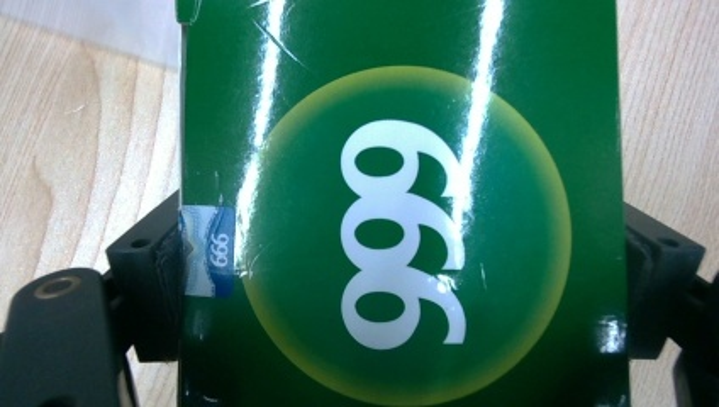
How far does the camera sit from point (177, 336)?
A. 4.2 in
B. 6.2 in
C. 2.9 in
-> C.
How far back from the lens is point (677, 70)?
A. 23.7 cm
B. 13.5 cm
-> B.
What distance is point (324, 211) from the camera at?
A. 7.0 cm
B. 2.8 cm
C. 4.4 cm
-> A.
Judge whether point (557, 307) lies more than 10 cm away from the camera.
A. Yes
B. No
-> B.
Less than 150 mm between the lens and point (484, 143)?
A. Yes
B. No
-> A.
